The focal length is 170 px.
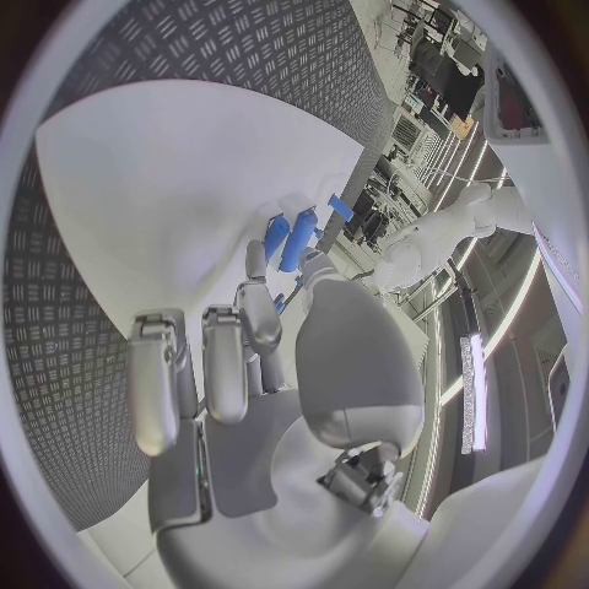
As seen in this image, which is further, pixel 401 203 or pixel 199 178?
pixel 401 203

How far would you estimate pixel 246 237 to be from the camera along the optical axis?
129 millimetres

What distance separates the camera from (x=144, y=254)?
0.062 meters

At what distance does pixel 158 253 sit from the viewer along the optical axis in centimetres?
6.9

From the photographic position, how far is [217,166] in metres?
0.071

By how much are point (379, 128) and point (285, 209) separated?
0.348 metres

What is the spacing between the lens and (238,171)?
0.084 metres

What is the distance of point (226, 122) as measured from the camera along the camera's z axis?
5.9 cm

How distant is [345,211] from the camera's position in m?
0.240

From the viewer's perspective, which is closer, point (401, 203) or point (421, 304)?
point (401, 203)

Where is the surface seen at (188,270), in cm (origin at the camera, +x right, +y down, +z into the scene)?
(-6.5, -1.2, 9.5)

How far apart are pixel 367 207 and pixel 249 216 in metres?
1.849

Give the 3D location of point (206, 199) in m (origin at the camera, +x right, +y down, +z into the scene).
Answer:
(-0.045, -0.041, 0.078)

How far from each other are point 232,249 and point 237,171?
0.171ft

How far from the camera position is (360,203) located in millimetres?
1600

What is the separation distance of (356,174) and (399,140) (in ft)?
8.916

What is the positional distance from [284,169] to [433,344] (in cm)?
276.3

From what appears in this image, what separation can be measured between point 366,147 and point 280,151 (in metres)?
0.288

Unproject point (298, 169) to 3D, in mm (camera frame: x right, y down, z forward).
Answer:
(9, -89, 133)

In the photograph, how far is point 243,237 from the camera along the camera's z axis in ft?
0.413

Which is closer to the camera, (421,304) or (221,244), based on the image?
(221,244)

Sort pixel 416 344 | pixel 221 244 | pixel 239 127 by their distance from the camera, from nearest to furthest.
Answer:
pixel 239 127 → pixel 221 244 → pixel 416 344

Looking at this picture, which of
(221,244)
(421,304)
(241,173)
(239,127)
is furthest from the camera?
(421,304)
